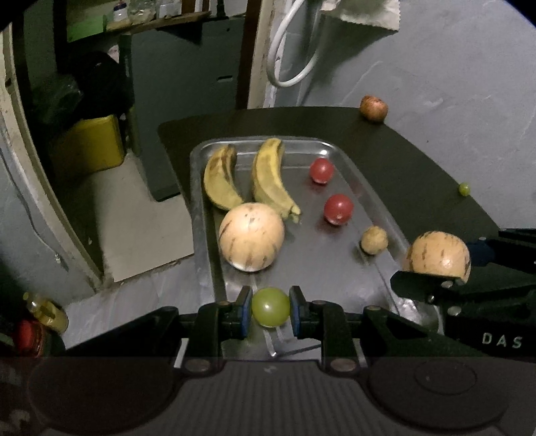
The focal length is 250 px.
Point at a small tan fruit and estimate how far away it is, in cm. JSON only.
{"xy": [374, 240], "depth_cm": 21.8}
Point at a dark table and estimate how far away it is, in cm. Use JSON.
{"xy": [419, 161], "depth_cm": 40.7}
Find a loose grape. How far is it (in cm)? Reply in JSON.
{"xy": [464, 188], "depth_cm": 35.2}
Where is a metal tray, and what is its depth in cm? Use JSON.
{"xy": [365, 188], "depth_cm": 28.0}
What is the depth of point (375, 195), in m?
0.274
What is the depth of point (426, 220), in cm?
29.1
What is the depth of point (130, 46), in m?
0.595
